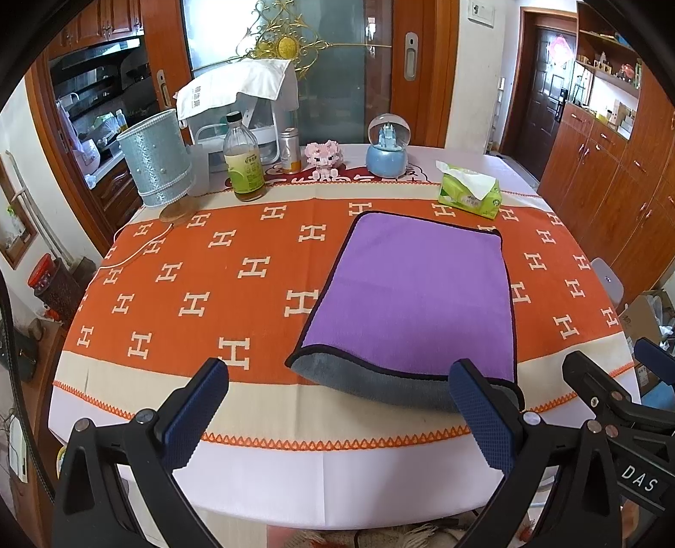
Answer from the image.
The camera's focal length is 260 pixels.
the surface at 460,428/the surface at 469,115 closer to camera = The surface at 460,428.
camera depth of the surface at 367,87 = 0.67 m.
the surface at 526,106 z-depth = 2.07 m.
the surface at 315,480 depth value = 0.21 m.
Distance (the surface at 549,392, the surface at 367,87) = 0.87 m.
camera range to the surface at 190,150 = 0.52 m.
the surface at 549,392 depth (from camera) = 0.25 m.
